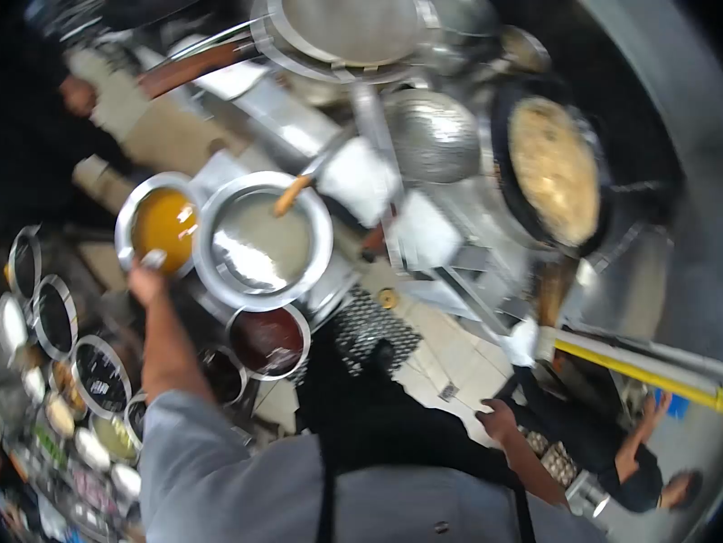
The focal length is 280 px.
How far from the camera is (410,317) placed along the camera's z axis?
4.462 feet

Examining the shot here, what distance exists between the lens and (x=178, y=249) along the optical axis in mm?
645

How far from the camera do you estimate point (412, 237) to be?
1.769 ft

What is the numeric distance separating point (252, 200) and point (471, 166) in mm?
513

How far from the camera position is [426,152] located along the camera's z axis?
1.825ft

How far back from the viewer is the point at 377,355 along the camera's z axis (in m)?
1.248

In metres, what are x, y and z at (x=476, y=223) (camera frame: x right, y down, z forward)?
(0.275, -0.116, 0.617)

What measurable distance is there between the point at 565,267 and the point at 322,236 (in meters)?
0.640

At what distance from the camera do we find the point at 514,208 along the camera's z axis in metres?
0.538

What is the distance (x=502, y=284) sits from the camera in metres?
0.570

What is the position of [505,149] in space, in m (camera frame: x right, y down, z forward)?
(0.301, -0.257, 0.486)

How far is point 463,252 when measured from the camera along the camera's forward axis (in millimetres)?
497

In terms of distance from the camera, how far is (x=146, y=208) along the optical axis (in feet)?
1.824

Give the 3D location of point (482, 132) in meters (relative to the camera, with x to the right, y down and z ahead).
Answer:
(0.263, -0.302, 0.509)
